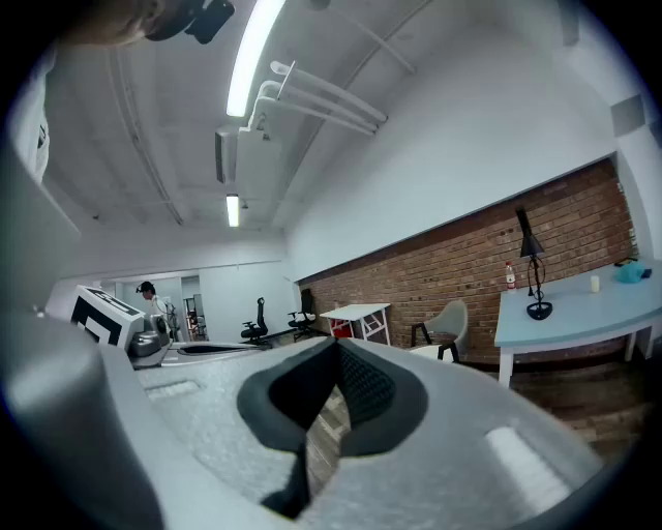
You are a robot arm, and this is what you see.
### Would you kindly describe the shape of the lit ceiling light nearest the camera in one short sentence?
It is a long, narrow strip.

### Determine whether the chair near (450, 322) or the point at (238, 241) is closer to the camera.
The chair near (450, 322).

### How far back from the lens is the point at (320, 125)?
1.66 m.

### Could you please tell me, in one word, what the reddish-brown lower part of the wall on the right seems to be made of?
Brick

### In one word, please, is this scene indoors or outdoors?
Indoors

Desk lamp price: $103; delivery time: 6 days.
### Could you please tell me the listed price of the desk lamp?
It is $103.

